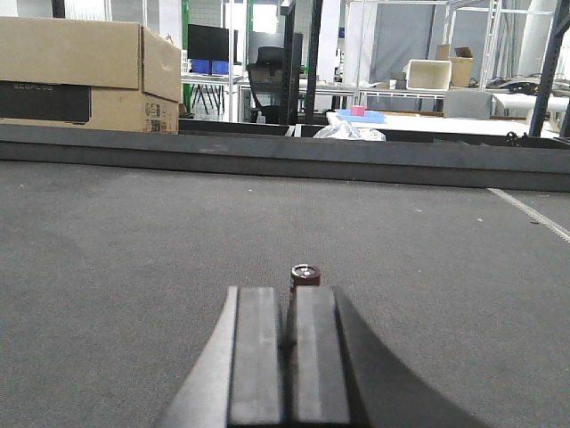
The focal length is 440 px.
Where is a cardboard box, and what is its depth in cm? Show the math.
Pixel: (93, 75)
Edge pixels: (86, 128), (92, 21)
Span in the image = √((92 - 86)² + (128 - 21)²) = 107 px
Physical span ≈ 20.9 cm
Depth = focal length · physical span / span in the image = 440 · 20.9 / 107 = 85.9 cm
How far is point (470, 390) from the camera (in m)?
0.332
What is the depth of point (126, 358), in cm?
34.4
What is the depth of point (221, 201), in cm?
73.2
